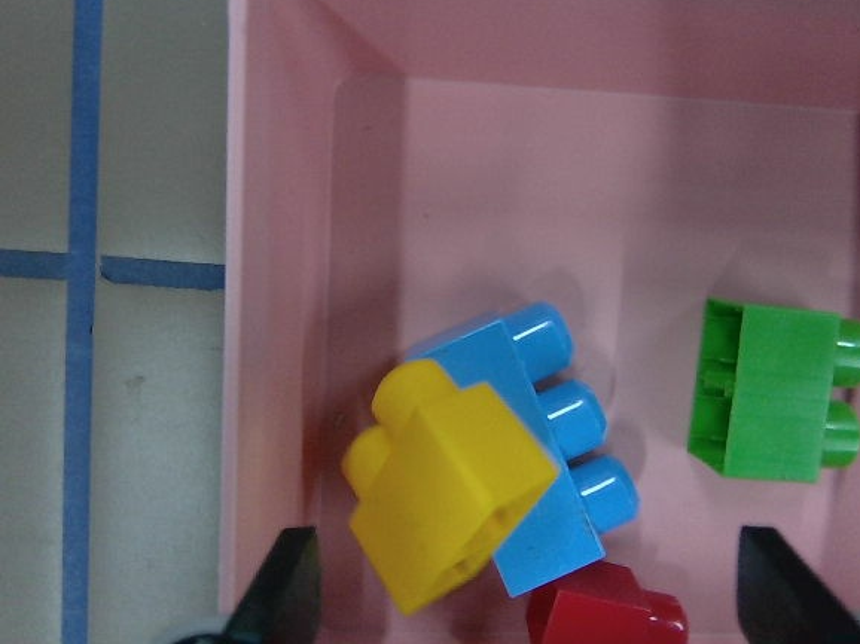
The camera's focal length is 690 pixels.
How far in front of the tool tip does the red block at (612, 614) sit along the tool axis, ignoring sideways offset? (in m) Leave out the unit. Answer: 0.086
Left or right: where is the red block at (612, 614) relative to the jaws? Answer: right
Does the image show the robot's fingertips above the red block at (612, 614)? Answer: yes
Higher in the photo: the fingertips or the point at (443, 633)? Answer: the fingertips
